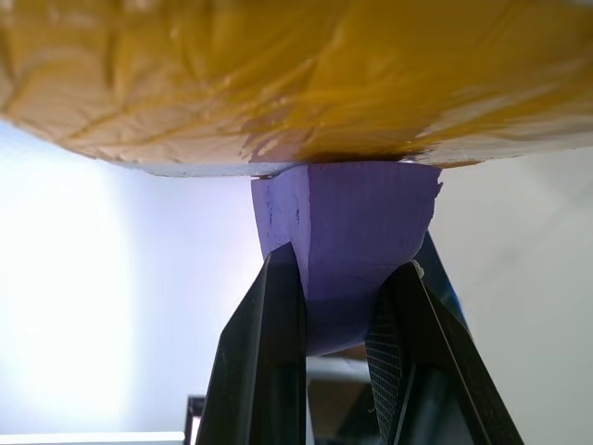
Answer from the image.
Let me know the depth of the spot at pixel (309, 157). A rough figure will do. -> 6 cm.
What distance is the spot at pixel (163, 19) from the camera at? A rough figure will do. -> 4 cm.
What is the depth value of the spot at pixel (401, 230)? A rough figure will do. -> 7 cm.
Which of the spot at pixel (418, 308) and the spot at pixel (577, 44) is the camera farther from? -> The spot at pixel (418, 308).
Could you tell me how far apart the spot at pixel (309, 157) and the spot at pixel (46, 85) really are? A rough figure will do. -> 4 cm.
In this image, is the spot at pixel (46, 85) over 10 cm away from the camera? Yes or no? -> No.
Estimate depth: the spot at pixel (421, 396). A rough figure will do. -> 6 cm.
